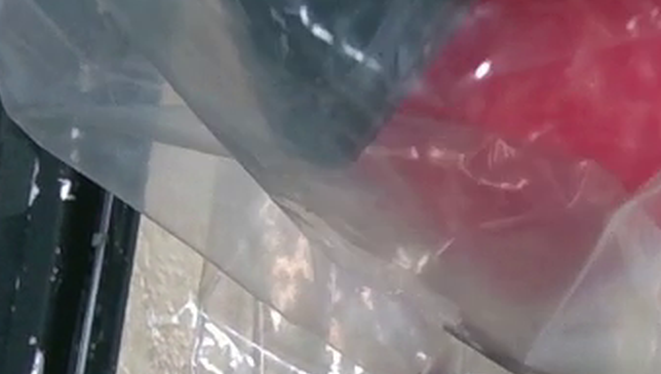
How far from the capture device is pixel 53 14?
0.690ft

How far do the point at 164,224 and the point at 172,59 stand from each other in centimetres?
4.0

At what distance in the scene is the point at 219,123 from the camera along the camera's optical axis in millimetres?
190

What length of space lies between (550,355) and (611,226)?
0.112ft

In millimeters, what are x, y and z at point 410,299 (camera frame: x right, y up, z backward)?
(18, -25, -186)

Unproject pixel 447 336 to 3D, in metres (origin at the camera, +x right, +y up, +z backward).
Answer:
(0.026, -0.033, -0.186)

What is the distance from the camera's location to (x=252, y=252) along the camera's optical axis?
0.652ft

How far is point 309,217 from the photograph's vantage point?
18.9 centimetres

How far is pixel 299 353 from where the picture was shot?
197mm

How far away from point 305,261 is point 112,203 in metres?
0.050

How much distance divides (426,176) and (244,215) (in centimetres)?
5.4

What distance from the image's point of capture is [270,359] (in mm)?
199

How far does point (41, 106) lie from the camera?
21.2cm

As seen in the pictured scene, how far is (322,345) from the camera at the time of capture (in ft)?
0.640

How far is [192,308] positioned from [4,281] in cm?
4.5

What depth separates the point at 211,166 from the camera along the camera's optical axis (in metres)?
0.200

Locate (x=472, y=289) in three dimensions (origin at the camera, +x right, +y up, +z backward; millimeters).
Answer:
(30, -22, -178)
